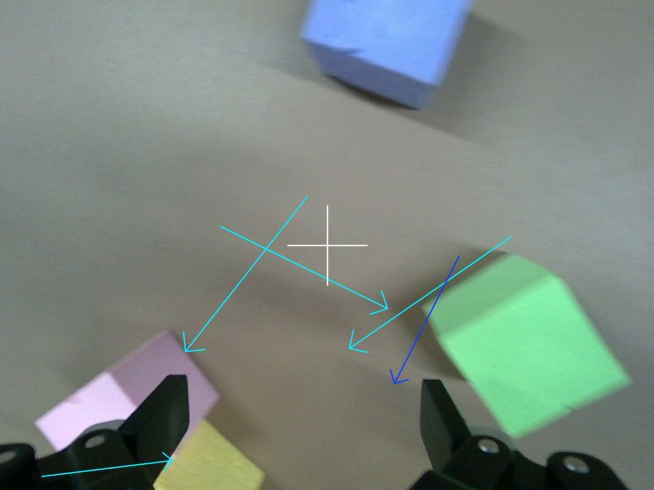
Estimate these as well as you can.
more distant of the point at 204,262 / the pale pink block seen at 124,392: point at 204,262
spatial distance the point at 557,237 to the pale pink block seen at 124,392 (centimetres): 25.7
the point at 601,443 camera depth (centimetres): 24.3
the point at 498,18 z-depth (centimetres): 21.3
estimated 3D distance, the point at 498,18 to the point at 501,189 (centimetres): 9.2
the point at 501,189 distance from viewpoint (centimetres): 22.7
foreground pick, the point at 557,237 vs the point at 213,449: point at 557,237
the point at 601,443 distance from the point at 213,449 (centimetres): 24.7
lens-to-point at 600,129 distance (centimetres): 21.5
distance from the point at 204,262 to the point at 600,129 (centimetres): 24.6
